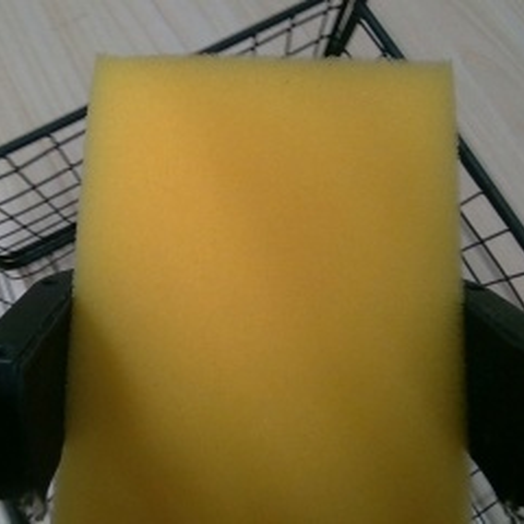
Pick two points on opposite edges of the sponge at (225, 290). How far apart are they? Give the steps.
Actual span ≈ 6.8 cm
Opposite edges: (75, 290), (461, 290)
Span in pixels = 461 - 75 = 386 px
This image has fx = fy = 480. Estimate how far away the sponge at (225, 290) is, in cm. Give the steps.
Distance = focal length * actual span / span in pixels = 480 * 6.8 / 386 = 8.5 cm
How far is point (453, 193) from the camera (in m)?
0.085
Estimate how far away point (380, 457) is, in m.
0.078
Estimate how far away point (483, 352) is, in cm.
7.7
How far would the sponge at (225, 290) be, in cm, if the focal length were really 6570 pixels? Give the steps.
Distance = focal length * actual span / span in pixels = 6570 * 6.8 / 386 = 115.7 cm
